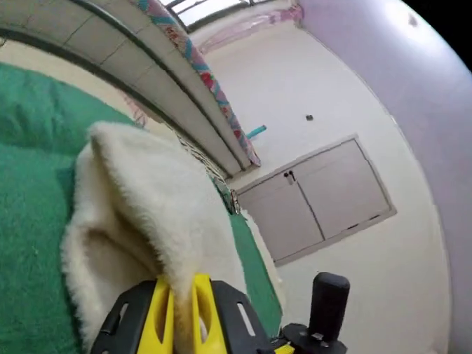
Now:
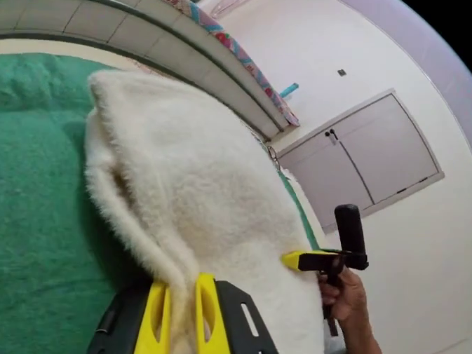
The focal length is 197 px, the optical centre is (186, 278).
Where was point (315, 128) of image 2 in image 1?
[276, 169]
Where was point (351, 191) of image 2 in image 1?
[303, 228]
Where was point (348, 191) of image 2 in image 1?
[300, 228]
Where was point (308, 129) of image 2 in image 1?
[268, 169]
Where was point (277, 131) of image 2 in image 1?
[239, 169]
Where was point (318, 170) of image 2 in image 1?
[274, 208]
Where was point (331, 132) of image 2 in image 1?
[290, 174]
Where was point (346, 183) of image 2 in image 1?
[299, 220]
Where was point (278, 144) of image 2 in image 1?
[238, 182]
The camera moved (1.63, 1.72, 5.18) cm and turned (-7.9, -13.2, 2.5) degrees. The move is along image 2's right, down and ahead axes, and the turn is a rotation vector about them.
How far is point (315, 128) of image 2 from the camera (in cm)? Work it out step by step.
Match in image 1: (276, 169)
Lens distortion: too large to triangulate
Depth ~ 161.0 cm
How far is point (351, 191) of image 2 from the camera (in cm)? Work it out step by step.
Match in image 1: (303, 228)
Lens distortion: too large to triangulate
Depth ~ 165.5 cm
